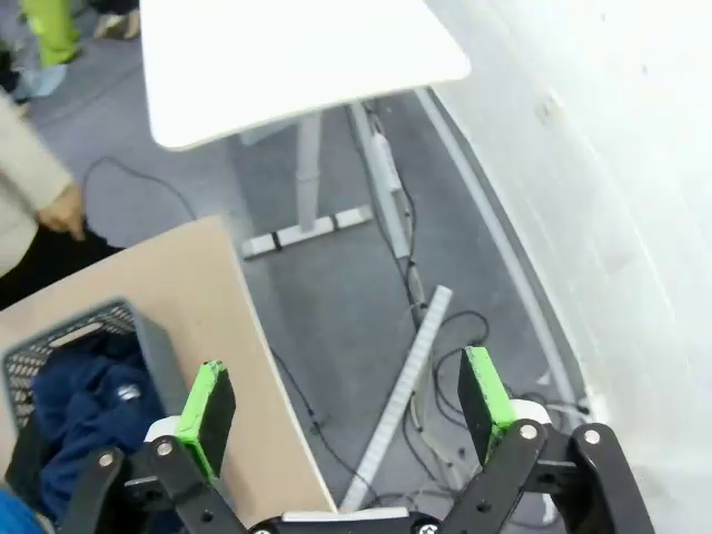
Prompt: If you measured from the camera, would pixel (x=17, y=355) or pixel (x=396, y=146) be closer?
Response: pixel (x=17, y=355)

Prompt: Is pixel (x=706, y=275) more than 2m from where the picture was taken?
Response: no

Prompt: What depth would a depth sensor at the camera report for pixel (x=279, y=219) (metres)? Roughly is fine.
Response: 1.54m

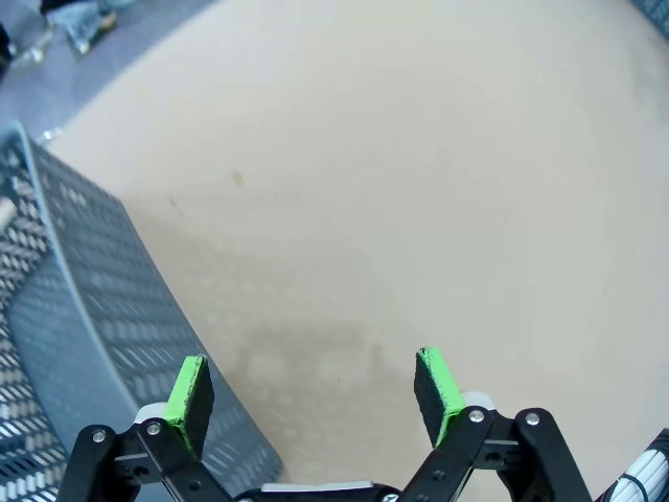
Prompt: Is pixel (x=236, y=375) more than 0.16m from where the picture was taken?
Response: yes

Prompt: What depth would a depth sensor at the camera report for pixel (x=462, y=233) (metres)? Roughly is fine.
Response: 0.27m

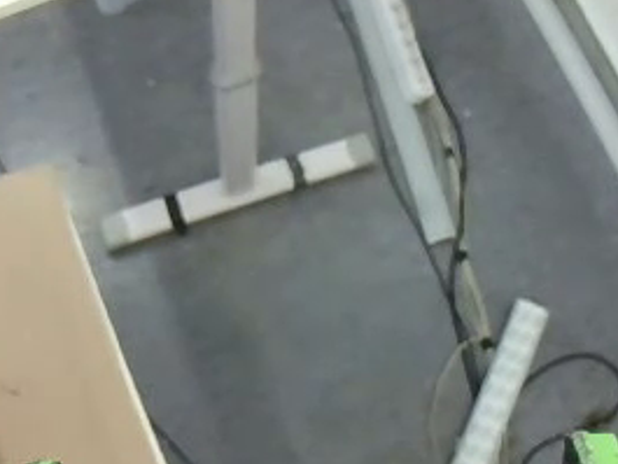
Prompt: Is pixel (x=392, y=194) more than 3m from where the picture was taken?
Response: no

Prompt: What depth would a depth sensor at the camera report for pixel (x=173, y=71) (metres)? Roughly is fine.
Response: 1.61m

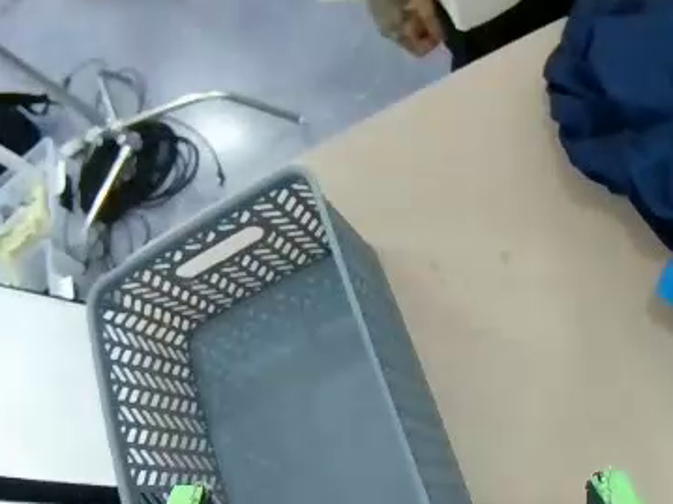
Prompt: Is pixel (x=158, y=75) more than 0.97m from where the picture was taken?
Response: yes

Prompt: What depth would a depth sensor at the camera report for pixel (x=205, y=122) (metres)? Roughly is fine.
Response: 2.04m

